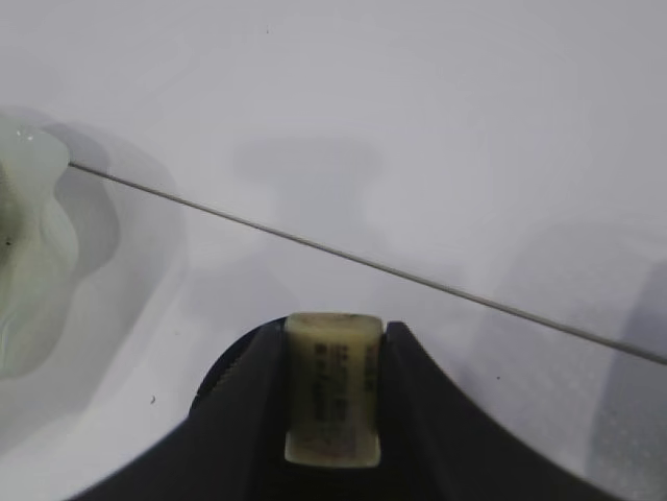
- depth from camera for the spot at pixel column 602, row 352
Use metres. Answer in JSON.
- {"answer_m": 0.280}
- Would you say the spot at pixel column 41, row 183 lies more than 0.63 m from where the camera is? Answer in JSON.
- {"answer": false}
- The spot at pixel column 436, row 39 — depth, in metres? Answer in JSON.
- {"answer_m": 0.401}
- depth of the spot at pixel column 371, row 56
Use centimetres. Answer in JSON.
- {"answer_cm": 39.6}
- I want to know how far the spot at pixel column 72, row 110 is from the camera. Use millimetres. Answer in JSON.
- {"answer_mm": 382}
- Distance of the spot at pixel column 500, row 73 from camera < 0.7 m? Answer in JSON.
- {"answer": true}
